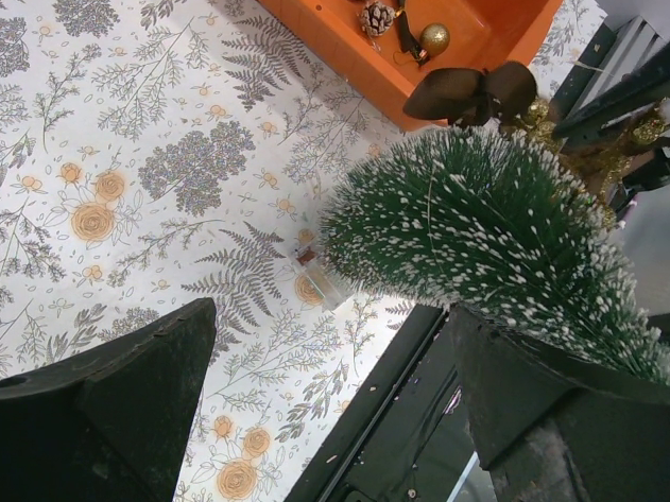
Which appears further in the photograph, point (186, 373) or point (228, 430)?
point (228, 430)

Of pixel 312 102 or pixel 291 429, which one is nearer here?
pixel 291 429

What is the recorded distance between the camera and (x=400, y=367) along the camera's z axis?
1.607 feet

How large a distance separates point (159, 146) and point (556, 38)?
58.9 centimetres

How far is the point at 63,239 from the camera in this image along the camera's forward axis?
411mm

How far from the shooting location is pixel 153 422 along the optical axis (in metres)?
0.10

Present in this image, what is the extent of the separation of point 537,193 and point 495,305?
46mm

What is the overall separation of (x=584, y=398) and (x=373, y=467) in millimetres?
447

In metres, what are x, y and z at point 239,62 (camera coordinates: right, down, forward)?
(-0.112, -0.221, 0.484)

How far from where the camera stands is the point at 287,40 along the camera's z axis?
0.50m

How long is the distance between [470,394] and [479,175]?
0.09 metres

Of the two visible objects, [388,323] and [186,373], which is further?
[388,323]

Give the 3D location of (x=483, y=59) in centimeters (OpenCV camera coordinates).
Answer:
(19.7, -25.3, 54.6)

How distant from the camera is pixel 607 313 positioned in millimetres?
122

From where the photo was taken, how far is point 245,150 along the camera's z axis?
1.548 feet

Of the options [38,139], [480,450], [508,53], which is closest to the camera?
[480,450]

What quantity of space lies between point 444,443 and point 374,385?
4.27 inches

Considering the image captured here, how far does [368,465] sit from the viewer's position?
0.46m

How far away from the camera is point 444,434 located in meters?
0.48

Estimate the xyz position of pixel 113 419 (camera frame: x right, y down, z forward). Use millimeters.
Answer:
(-44, 33, 81)

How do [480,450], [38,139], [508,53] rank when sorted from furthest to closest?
[508,53] > [38,139] > [480,450]

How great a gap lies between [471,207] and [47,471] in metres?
0.15

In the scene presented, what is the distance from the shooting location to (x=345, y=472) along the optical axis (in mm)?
454
